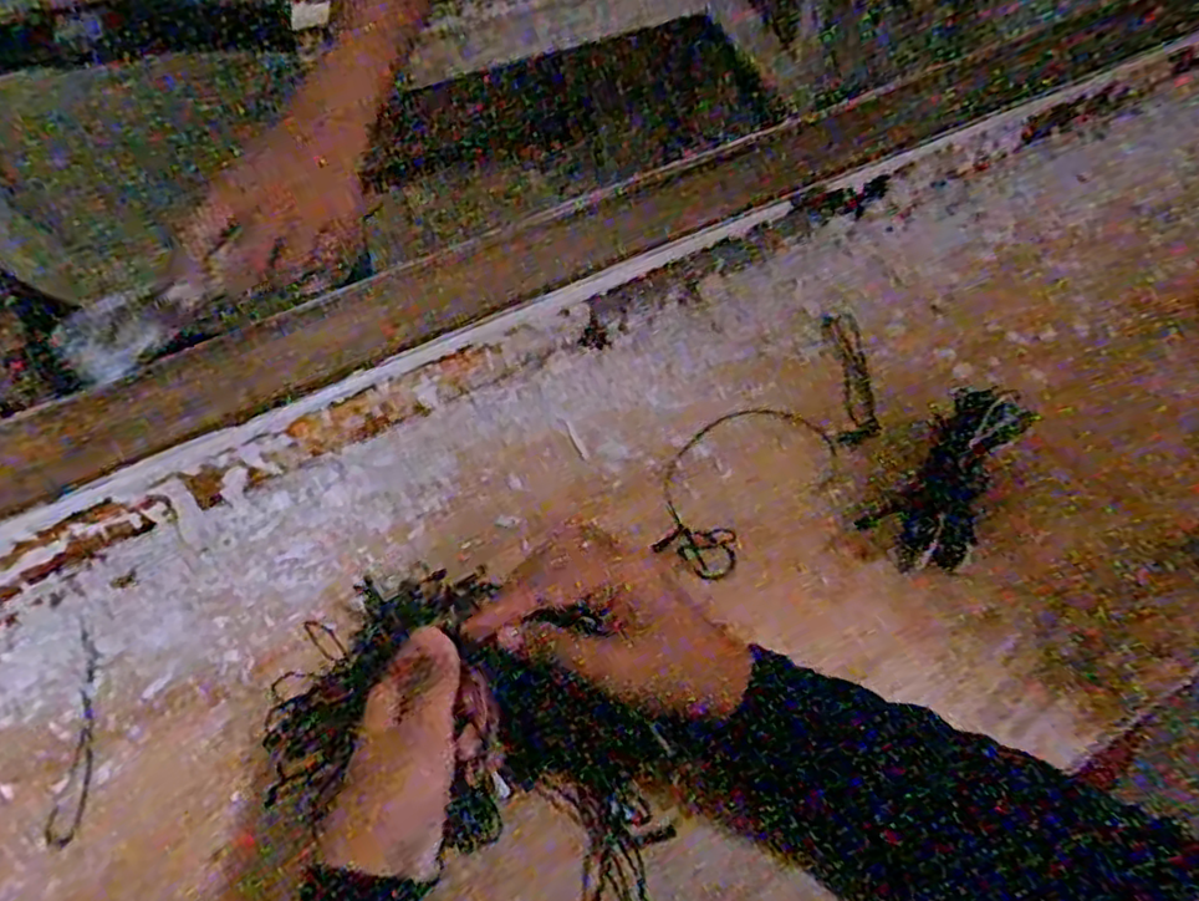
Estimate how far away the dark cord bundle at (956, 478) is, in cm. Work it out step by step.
Endpoints: (1018, 399), (895, 560)
Real span ~ 14.0 cm
Apparent span = sqrt((1018 - 895)**2 + (560 - 399)**2) = 203 px
Focal length ~ 780 px
Depth = focal length * real span / apparent span = 780 * 14.0 / 203 = 53.8 cm
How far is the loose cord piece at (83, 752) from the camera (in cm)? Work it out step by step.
Endpoints: (93, 637), (54, 849)
Real span ~ 13.0 cm
Apparent span = sqrt((93 - 54)**2 + (849 - 637)**2) = 216 px
Depth = focal length * real span / apparent span = 780 * 13.0 / 216 = 46.9 cm
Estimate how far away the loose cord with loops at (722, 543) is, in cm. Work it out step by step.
Endpoints: (653, 550), (865, 351)
Real span ~ 22.6 cm
Apparent span = sqrt((865 - 653)**2 + (550 - 351)**2) = 291 px
Depth = focal length * real span / apparent span = 780 * 22.6 / 291 = 60.6 cm
